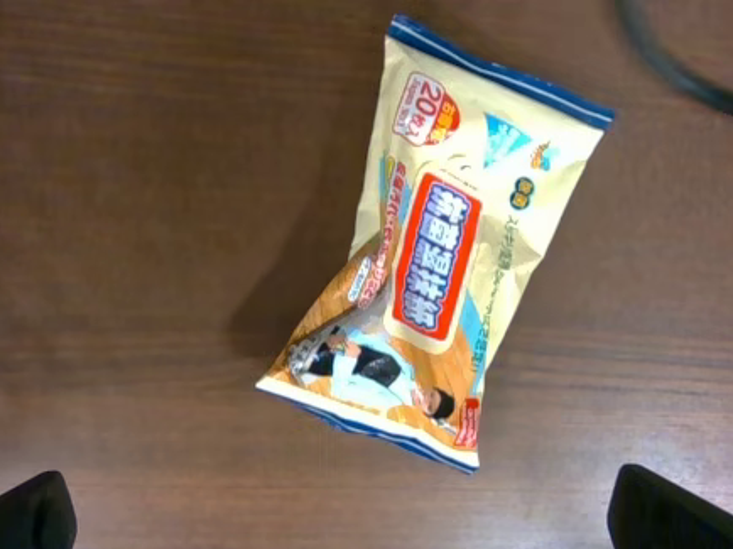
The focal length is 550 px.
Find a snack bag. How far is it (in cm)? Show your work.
Position in the image: (485, 137)
Opposite edges: (362, 431), (503, 67)
Span in the image = √((503 - 362)² + (431 - 67)²) = 390 px
Physical span ≈ 21.8 cm
Distance from the camera = focal length × physical span / span in the image = 550 × 21.8 / 390 = 30.7 cm
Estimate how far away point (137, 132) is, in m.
0.31
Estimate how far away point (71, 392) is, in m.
0.32
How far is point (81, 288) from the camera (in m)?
0.32
